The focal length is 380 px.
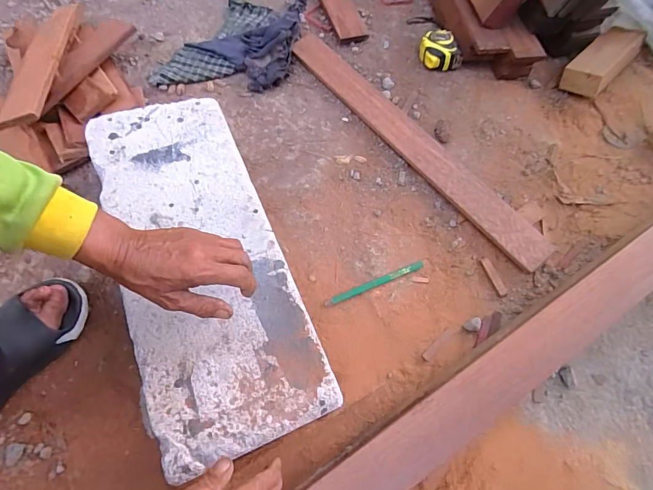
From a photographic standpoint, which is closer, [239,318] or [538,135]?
[239,318]

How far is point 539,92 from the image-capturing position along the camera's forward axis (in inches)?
30.70

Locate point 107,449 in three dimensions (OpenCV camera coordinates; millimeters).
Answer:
(-283, 265, 490)

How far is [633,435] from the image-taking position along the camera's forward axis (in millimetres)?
506

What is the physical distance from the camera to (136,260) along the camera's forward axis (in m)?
0.339

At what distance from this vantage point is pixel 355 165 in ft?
2.237

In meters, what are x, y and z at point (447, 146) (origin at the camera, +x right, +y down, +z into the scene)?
(0.221, -0.180, 0.690)

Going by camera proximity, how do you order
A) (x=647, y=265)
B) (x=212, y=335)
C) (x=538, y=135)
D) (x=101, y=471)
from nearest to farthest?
(x=212, y=335), (x=101, y=471), (x=647, y=265), (x=538, y=135)

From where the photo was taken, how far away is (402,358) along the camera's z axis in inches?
21.21

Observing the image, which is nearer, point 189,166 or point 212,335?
point 212,335

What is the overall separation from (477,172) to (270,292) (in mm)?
445

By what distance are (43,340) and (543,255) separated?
727 millimetres

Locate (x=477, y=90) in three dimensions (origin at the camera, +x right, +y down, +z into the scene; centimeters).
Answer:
(30.2, -31.0, 75.7)

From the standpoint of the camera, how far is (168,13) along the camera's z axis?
0.807 m

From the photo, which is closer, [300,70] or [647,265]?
[647,265]

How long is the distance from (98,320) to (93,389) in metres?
0.093

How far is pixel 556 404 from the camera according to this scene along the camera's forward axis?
52.5cm

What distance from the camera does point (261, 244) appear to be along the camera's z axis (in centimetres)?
48.9

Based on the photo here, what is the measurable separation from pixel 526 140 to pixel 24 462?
3.030 ft

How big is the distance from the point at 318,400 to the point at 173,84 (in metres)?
0.633

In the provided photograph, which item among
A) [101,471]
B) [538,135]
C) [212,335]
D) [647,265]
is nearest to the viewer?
[212,335]

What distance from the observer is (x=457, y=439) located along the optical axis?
0.443 meters

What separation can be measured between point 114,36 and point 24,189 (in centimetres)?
56.5
